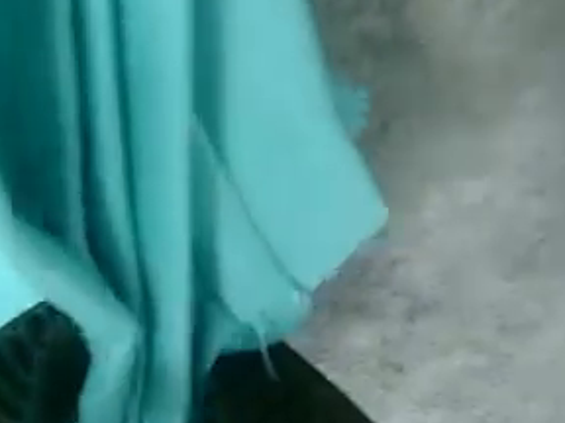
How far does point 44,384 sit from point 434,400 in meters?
0.09

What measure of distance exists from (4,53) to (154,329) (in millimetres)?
42

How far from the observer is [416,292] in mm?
153

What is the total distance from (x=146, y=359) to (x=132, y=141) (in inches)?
1.24

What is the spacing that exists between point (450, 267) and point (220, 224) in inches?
1.94

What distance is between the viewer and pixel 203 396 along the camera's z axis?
12.2 cm

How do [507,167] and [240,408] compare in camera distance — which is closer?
[240,408]

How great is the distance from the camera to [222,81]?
0.11 meters

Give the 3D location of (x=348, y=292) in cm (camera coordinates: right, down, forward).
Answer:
(1.1, 1.4, 15.2)

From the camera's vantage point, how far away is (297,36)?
10.6 centimetres

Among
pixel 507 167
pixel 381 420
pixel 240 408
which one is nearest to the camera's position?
pixel 240 408

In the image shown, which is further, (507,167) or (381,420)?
(381,420)

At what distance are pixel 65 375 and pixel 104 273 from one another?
1.5 cm

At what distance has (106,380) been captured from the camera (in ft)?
0.40

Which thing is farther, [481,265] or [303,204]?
[481,265]

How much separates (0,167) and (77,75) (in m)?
0.02

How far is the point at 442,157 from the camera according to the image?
13.5 cm

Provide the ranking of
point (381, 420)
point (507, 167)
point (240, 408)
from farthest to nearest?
1. point (381, 420)
2. point (507, 167)
3. point (240, 408)

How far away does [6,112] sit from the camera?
4.40 inches

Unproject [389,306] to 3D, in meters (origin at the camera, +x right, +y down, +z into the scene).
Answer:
(0.018, 0.016, 0.155)

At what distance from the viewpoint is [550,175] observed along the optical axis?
138mm

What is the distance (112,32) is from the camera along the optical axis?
0.10 meters

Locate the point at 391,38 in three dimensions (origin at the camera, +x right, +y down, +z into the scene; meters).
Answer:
(0.014, -0.023, 0.120)
